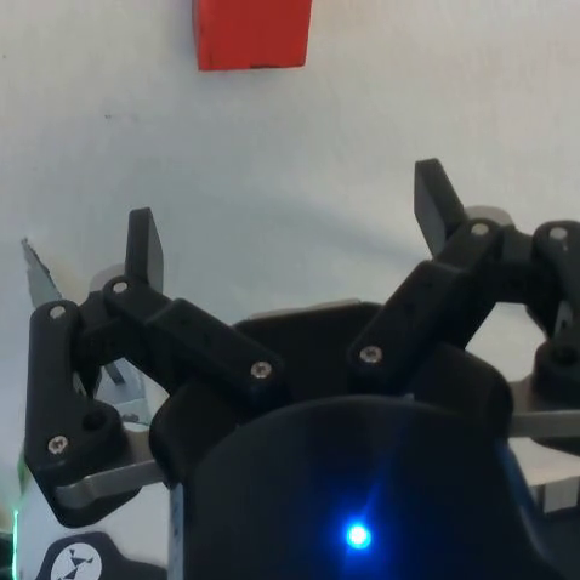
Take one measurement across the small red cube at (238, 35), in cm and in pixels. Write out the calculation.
Real size: about 5.0 cm
Endpoints: (194, 35), (307, 35)
Apparent size = 307 - 194 = 113 px
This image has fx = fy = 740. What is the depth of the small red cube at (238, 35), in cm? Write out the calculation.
Depth = focal length * real size / apparent size = 740 * 5.0 / 113 = 32.7 cm
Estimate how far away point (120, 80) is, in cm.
39.0
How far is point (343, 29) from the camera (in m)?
0.380
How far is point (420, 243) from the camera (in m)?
0.482
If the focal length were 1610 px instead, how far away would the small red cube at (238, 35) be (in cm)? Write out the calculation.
Depth = focal length * real size / apparent size = 1610 * 5.0 / 113 = 71.2 cm
